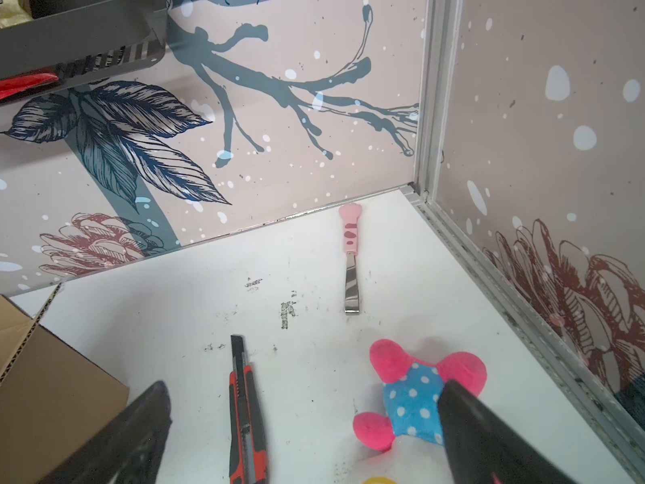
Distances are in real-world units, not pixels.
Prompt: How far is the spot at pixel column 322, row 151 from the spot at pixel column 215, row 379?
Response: 43 centimeters

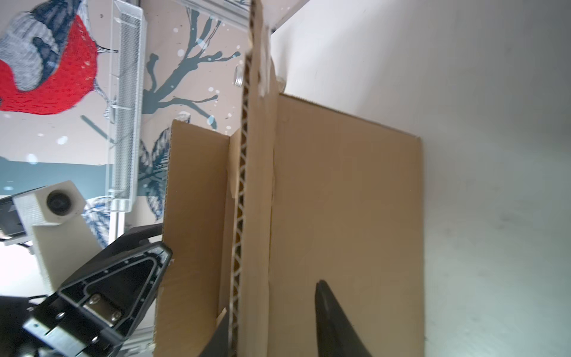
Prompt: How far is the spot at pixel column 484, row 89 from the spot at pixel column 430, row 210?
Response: 10 centimeters

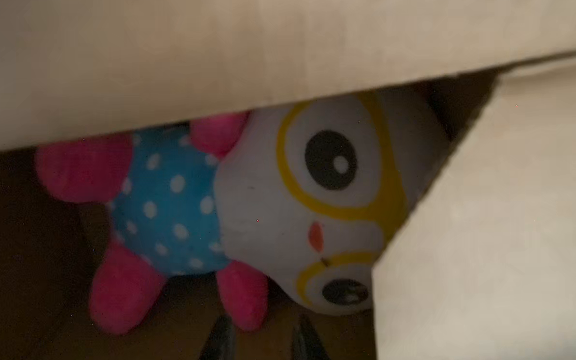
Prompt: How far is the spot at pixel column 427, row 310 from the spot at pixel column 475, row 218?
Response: 2 centimeters

